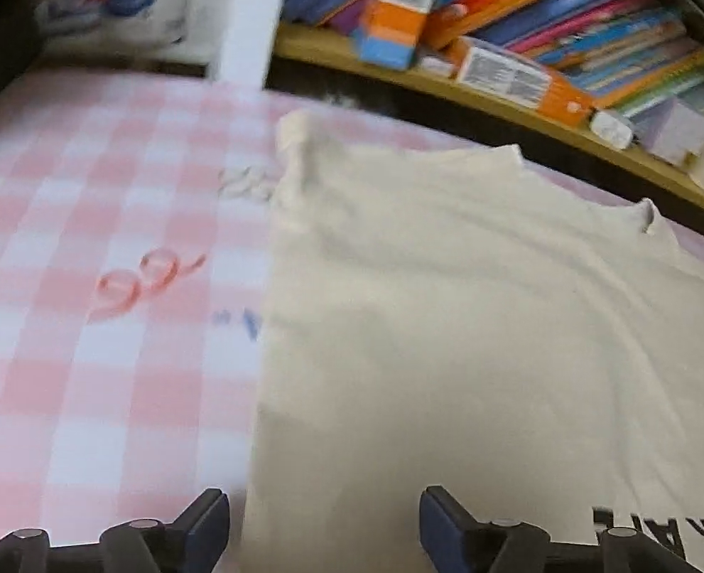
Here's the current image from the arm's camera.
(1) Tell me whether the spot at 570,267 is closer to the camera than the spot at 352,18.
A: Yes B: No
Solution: A: Yes
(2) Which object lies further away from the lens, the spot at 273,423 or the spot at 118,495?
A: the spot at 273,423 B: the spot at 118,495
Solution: A: the spot at 273,423
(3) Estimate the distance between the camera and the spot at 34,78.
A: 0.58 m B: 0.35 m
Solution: B: 0.35 m
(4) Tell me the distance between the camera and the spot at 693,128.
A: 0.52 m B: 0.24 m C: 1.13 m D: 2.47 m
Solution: A: 0.52 m
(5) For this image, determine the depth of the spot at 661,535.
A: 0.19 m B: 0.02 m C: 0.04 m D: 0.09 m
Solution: A: 0.19 m
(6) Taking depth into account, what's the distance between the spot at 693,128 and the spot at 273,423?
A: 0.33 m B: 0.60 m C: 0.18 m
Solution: B: 0.60 m
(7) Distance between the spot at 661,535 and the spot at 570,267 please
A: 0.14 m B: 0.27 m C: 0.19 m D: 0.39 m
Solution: C: 0.19 m
